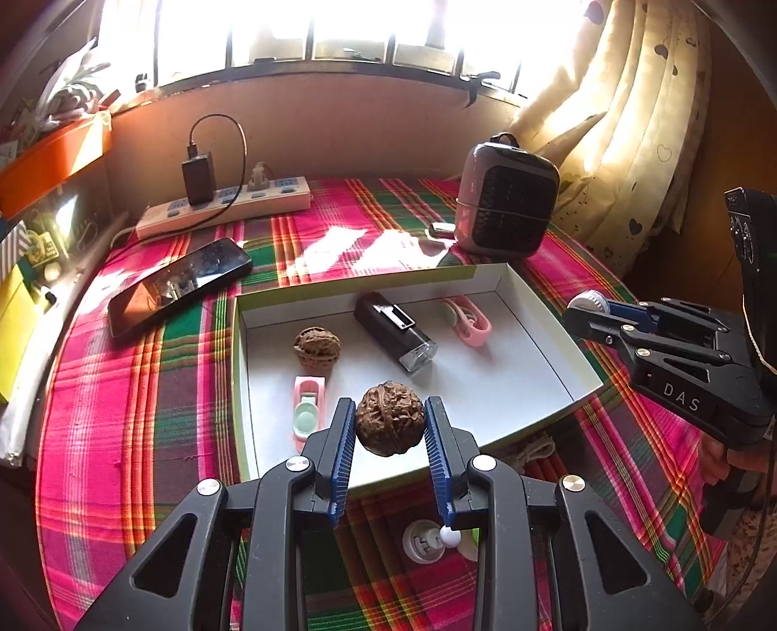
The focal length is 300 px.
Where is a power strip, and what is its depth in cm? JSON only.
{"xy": [269, 201], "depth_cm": 34.1}
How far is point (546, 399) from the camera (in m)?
0.205
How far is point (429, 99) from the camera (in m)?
0.423
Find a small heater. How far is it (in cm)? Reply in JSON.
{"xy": [508, 202], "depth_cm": 28.0}
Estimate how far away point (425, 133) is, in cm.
47.4
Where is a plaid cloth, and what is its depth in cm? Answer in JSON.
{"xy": [146, 413], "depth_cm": 15.6}
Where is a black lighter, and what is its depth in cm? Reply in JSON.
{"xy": [395, 331], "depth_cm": 20.9}
